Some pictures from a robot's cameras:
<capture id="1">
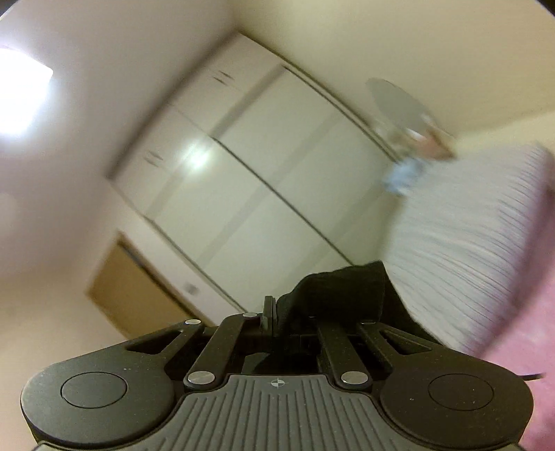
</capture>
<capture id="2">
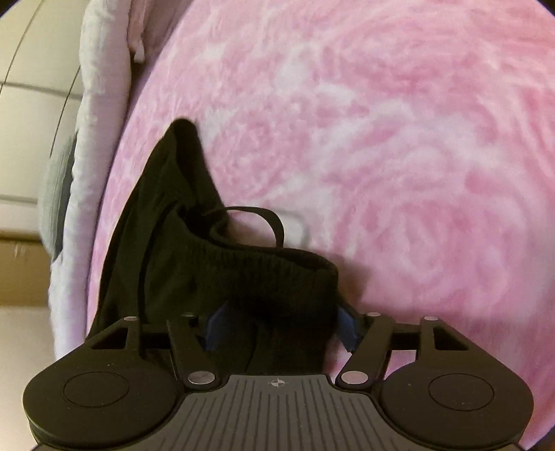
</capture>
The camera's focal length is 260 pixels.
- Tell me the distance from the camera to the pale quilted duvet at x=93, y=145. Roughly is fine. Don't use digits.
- fifty centimetres
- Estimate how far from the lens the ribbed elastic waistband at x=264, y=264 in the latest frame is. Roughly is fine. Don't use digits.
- thirteen centimetres
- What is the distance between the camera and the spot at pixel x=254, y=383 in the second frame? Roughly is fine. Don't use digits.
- five centimetres
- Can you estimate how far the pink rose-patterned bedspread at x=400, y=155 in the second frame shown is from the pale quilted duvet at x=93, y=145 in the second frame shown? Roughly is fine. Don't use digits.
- sixty-six centimetres
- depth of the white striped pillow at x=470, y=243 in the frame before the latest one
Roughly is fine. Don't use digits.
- fifty-nine centimetres
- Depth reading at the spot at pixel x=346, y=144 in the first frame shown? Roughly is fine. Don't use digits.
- one hundred eighty-seven centimetres
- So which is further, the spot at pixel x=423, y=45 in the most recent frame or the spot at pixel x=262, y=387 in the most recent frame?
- the spot at pixel x=423, y=45 in the most recent frame
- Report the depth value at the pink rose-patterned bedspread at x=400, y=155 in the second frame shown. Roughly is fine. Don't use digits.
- thirteen centimetres
